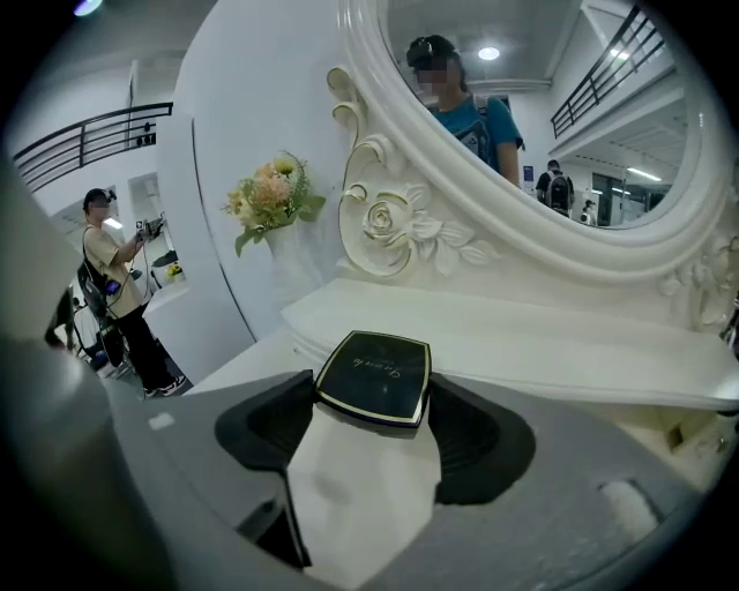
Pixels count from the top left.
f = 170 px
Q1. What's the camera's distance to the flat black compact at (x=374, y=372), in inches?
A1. 4.2 in or so.

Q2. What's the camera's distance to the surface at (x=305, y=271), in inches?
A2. 12.1 in or so.

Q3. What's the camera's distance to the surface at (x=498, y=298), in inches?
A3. 7.1 in or so.

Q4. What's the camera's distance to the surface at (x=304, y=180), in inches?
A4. 9.9 in or so.

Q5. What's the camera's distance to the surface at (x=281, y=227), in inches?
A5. 10.2 in or so.

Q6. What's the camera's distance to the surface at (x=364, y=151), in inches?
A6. 7.2 in or so.

